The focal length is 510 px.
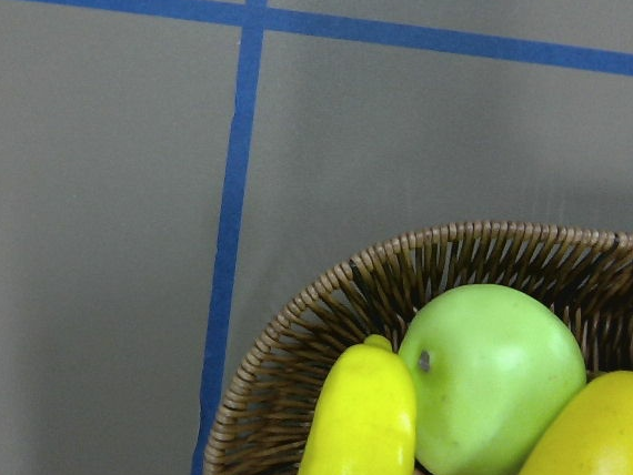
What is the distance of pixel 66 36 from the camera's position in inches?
9.15

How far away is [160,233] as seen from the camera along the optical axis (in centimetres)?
23.9

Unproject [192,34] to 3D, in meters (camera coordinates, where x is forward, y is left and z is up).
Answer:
(0.233, 0.056, 0.092)

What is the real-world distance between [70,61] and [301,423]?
19.4 centimetres

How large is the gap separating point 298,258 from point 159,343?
77mm

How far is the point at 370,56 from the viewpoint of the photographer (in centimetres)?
23.5

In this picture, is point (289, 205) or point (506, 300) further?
point (289, 205)

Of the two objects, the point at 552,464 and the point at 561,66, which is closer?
the point at 552,464

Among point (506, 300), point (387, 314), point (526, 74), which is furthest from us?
point (526, 74)

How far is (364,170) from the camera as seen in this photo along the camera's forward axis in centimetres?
23.8

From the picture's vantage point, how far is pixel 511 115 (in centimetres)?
23.7

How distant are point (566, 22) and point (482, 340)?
6.16 inches

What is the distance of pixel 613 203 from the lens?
9.43 inches

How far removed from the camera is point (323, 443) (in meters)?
0.163

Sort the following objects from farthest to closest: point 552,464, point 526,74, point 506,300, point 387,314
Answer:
point 526,74, point 387,314, point 506,300, point 552,464

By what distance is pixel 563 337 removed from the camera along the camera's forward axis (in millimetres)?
175

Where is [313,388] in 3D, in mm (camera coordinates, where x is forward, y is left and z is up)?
(224, 1, -66)

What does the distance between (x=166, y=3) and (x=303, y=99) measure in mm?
76

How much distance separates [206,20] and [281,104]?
51 mm

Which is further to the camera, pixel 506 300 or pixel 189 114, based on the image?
pixel 189 114

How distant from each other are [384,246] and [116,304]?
131 millimetres

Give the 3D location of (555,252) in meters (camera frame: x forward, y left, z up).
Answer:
(0.195, -0.091, -0.006)

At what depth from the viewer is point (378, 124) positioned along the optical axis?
0.237m
